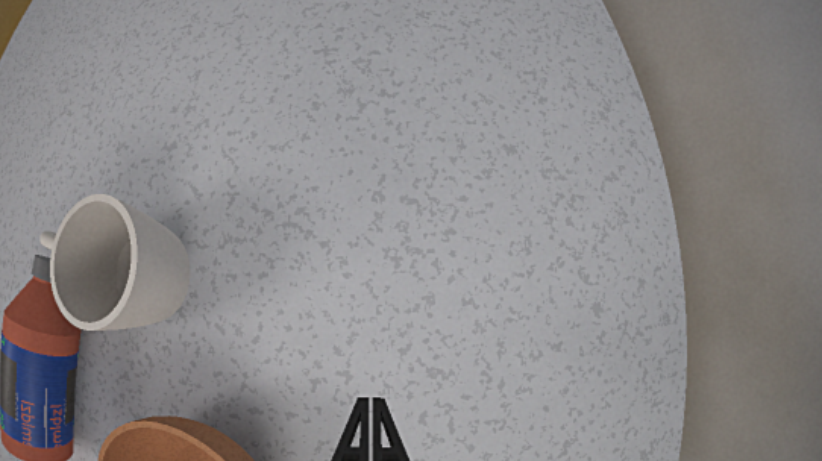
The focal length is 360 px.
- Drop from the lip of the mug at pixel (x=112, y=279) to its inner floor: 0.06 m
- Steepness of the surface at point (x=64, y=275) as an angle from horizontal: 89°
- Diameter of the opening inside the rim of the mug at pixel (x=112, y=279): 0.07 m
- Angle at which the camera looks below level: 77°
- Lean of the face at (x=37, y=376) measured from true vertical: 38°
